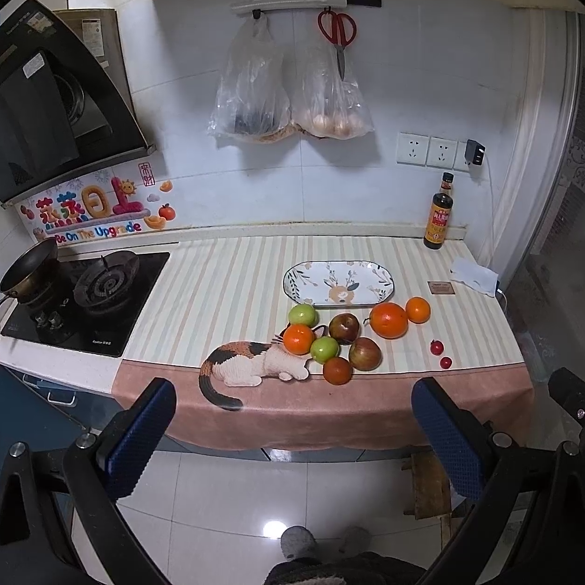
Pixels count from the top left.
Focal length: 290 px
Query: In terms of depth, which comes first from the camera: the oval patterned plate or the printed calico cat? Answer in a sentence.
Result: The printed calico cat is closer to the camera.
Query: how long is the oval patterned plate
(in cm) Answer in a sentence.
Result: I'd guess 27.8 cm.
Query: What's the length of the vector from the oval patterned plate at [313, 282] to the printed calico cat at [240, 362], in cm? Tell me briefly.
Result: Around 27.8 cm, point to point.
